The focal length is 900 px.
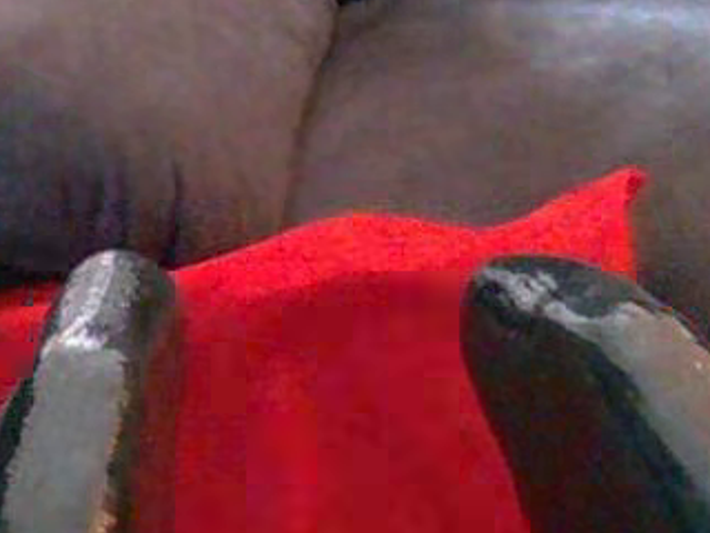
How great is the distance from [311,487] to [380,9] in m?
0.533

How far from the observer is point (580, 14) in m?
0.681

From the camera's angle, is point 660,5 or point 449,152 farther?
point 660,5

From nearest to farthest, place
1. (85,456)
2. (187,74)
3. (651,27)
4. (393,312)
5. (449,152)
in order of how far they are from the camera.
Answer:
(85,456), (393,312), (187,74), (449,152), (651,27)

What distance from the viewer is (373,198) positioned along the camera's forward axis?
1.711 feet

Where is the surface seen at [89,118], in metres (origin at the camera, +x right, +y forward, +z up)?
(-0.127, 0.416, 0.071)

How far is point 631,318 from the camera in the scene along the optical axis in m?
0.077

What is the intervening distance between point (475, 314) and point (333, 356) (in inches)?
11.21

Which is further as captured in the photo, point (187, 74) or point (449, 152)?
point (449, 152)

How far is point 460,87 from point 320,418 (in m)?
0.300

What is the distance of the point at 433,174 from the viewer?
1.749 ft

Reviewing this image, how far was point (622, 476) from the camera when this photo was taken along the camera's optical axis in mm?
69

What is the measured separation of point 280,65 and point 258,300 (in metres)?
0.237

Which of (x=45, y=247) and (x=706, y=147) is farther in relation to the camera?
(x=706, y=147)

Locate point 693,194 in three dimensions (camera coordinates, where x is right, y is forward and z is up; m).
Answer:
(0.178, 0.502, 0.038)

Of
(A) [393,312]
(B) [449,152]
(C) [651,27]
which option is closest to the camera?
(A) [393,312]

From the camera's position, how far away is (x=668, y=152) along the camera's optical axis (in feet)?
1.719

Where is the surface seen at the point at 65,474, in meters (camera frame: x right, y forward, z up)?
(-0.020, 0.059, -0.014)

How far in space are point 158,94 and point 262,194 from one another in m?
0.076

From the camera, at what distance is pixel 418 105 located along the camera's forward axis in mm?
593

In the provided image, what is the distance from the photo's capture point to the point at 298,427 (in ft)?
1.235

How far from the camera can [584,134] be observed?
54.2 centimetres

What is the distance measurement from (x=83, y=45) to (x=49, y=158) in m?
0.068
